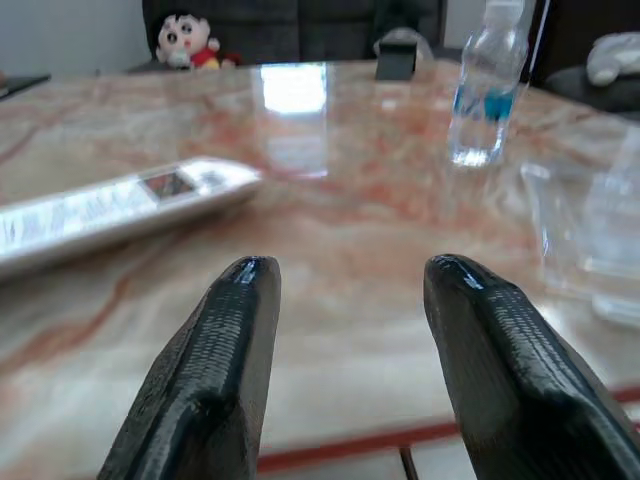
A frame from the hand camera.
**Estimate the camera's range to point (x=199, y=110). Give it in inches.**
26.0 in

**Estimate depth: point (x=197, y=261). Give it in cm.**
27.8 cm

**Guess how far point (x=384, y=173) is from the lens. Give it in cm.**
41.0 cm

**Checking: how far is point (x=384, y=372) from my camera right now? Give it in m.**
0.197 m

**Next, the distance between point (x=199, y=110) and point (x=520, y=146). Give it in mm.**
483 mm

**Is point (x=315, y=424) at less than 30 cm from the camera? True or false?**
true

